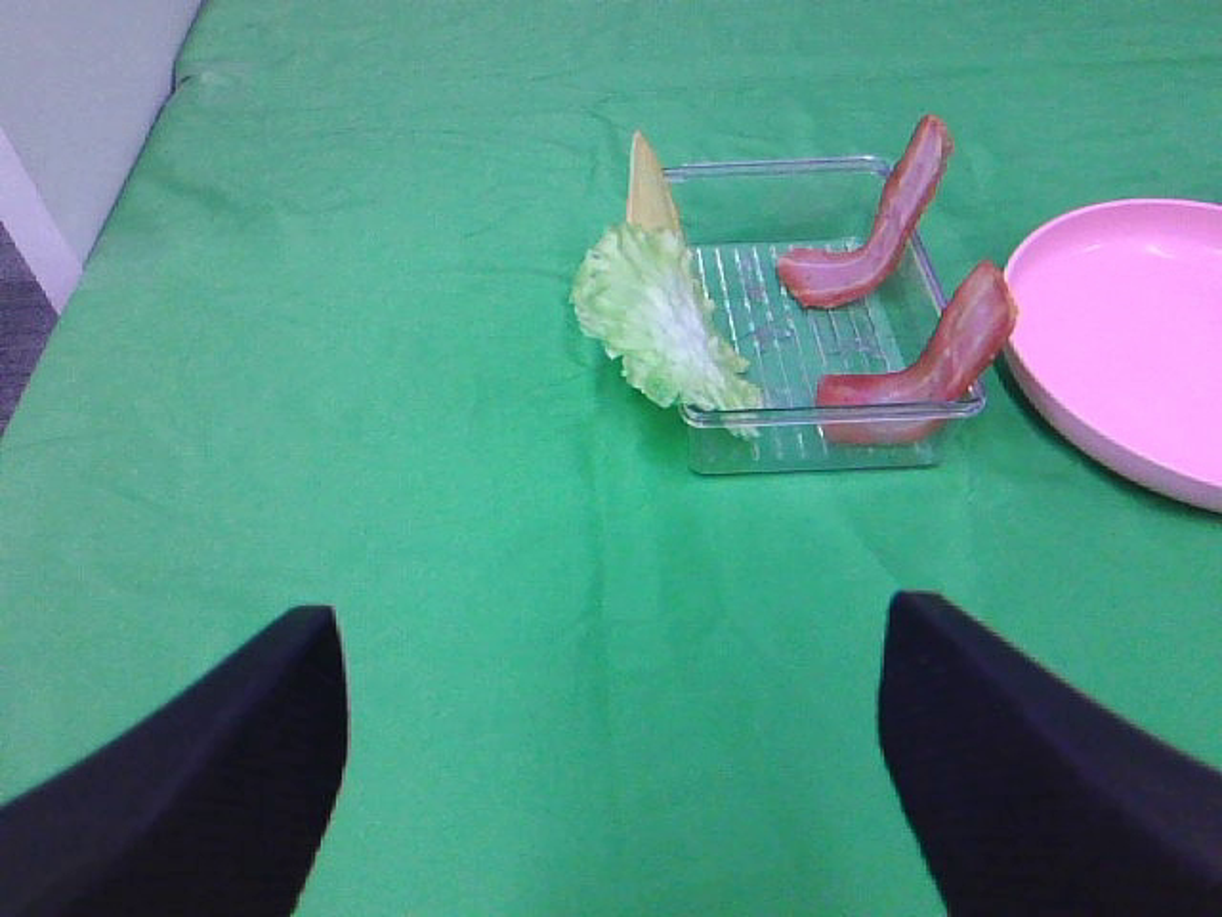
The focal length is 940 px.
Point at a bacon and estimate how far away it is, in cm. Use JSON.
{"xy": [821, 277], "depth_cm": 53.1}
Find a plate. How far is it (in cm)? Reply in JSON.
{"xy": [1114, 352], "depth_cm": 49.3}
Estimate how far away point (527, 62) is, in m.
0.71
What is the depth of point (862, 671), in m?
0.38
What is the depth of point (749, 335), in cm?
51.1
